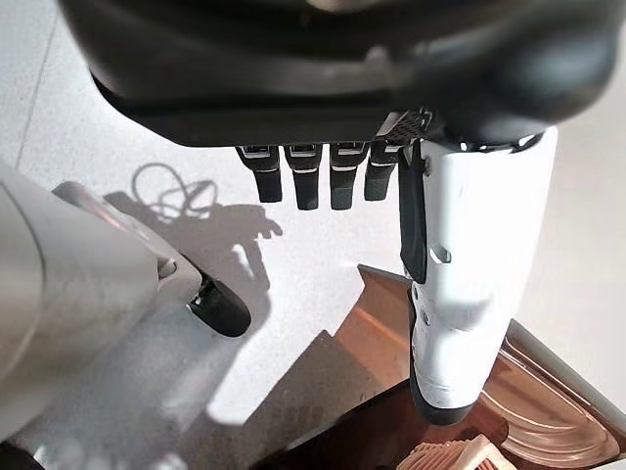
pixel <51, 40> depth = 19.1 inches
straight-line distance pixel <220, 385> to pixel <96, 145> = 17.0 inches
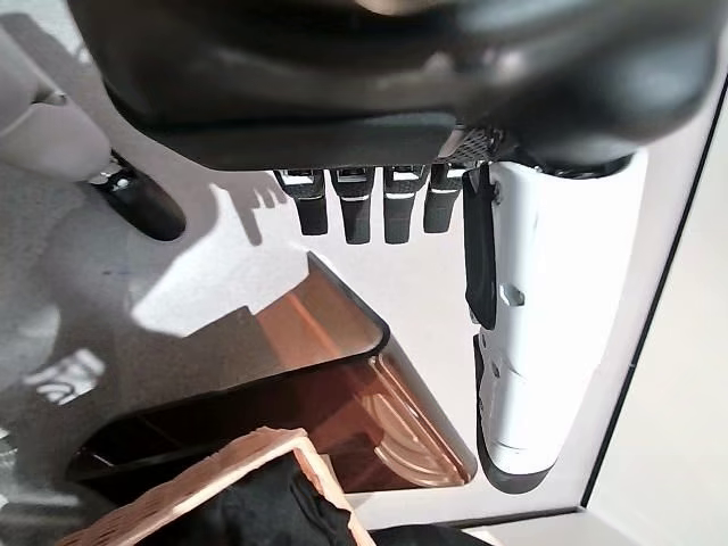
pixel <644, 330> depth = 50.8 inches
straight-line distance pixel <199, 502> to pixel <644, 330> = 58.5 inches
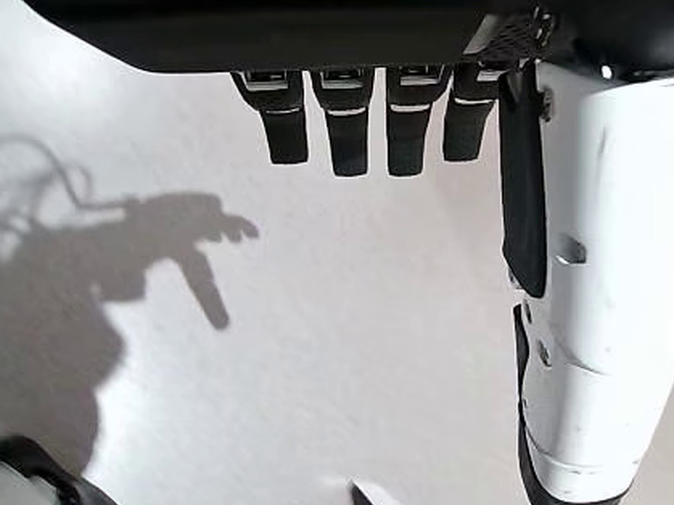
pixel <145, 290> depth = 22.5 inches
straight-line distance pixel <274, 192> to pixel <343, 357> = 8.4 inches
